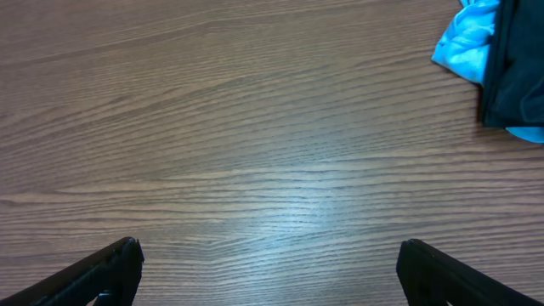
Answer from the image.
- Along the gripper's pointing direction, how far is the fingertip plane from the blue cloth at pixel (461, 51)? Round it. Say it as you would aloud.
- twenty-four centimetres
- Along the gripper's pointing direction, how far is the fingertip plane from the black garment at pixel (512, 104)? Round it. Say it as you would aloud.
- fifteen centimetres
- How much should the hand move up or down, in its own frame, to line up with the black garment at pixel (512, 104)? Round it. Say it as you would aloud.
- one centimetre up
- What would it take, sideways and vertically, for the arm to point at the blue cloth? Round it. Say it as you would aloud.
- twenty centimetres right; five centimetres up
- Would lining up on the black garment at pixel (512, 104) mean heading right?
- yes
